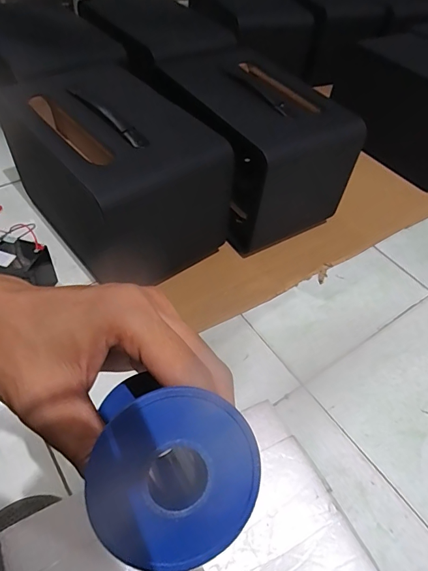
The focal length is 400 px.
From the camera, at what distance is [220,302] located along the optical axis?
793mm

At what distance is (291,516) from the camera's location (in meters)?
0.28

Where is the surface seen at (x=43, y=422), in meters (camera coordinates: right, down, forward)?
(-0.067, 0.054, 0.157)

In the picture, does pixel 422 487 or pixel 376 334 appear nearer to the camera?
pixel 422 487

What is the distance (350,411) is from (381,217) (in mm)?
536

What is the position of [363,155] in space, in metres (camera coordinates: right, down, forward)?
(0.407, -0.352, 1.086)

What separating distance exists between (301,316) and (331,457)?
271 mm

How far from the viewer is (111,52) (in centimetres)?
90.1

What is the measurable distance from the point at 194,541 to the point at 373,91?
1.13m

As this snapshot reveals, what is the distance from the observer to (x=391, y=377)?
2.358 feet

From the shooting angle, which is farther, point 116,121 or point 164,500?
point 116,121

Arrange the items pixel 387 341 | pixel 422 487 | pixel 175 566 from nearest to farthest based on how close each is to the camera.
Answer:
pixel 175 566
pixel 422 487
pixel 387 341

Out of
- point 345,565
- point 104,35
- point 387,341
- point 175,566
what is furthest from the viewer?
point 104,35

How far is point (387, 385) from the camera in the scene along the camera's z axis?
708 millimetres

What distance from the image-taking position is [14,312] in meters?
0.18

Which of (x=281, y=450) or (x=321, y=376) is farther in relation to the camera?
(x=321, y=376)

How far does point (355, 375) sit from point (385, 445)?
123mm

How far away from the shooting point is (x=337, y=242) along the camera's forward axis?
93.2 centimetres

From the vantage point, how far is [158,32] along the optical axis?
39.99 inches

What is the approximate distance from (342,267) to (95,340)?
80.8 cm

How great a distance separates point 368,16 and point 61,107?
3.439 ft

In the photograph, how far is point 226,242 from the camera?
2.834 ft

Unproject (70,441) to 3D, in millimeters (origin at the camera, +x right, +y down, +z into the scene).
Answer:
(-57, 61, 157)
